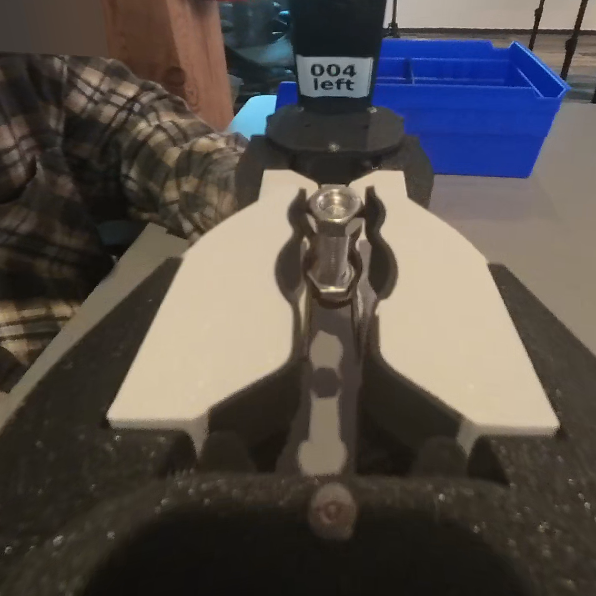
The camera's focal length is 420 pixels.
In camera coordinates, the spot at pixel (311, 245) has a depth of 14.3cm.
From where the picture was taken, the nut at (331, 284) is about 15.6cm away.
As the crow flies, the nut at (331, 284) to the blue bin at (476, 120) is 32.9cm.
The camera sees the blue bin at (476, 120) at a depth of 38.2cm.
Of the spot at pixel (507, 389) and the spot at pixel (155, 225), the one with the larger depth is the spot at pixel (155, 225).
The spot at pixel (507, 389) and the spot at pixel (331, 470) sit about 18.2cm from each other.
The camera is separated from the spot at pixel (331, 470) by 23.6cm.
